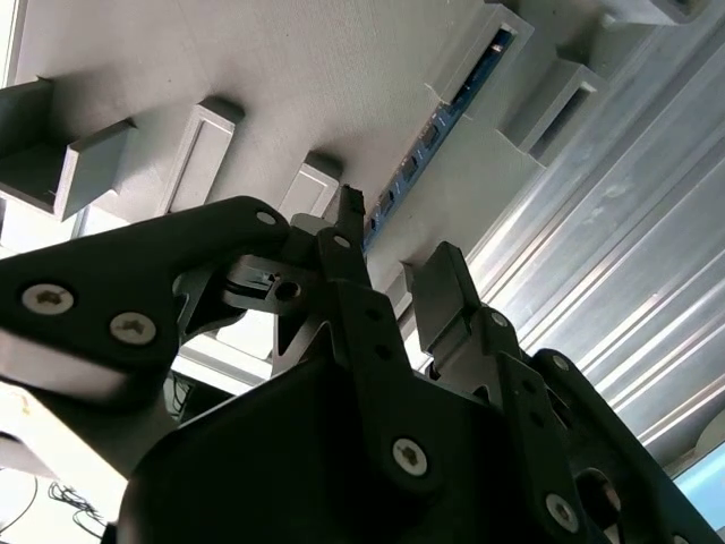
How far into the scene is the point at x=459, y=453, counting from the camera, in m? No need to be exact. 0.08m or so.
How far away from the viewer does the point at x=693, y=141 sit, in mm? It's 194mm away.
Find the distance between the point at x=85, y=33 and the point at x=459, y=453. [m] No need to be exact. Roughly 0.20m in a straight line.
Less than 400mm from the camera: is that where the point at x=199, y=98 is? yes
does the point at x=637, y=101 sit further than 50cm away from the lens no
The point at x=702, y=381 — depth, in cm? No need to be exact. It's about 26cm away.
